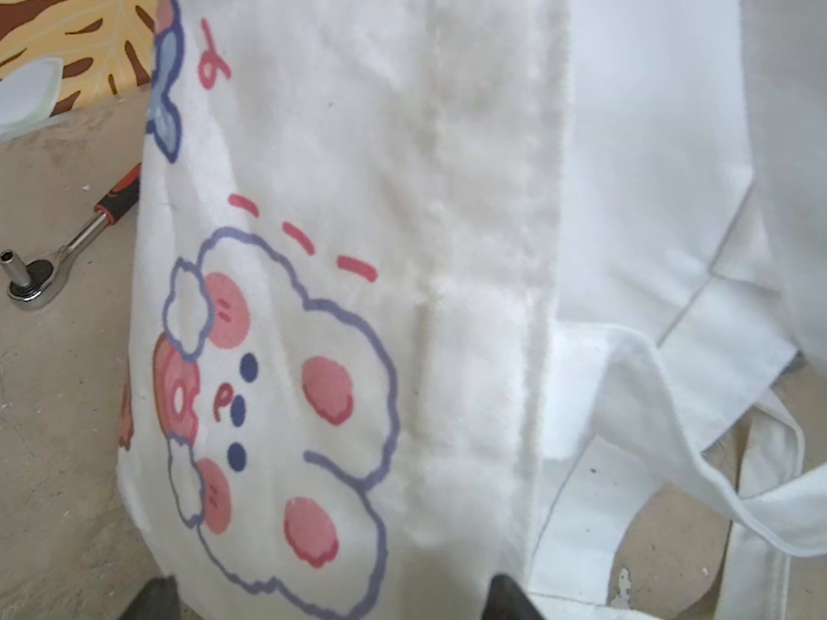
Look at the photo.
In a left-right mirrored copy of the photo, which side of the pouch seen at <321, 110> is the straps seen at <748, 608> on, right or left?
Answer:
left
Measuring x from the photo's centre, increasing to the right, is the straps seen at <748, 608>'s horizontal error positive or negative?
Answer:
positive
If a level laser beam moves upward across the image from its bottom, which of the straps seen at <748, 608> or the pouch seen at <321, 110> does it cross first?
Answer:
the straps
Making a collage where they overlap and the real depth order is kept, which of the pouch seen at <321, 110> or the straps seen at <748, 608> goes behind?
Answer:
the straps
